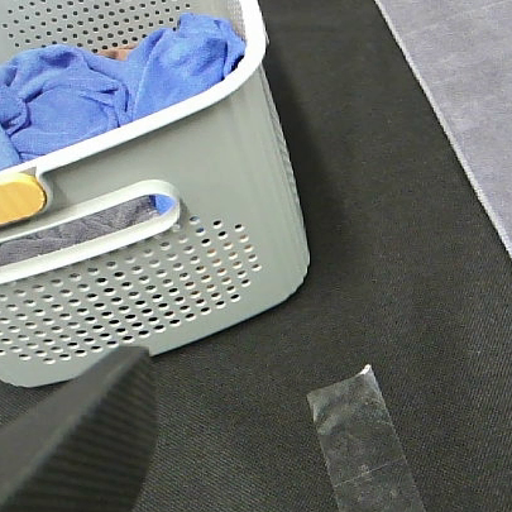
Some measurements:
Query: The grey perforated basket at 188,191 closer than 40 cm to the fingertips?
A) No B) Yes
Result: B
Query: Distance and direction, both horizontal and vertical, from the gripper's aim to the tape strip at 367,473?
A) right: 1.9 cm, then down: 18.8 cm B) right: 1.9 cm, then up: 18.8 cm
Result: A
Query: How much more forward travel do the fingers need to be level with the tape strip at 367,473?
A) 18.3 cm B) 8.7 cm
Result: A
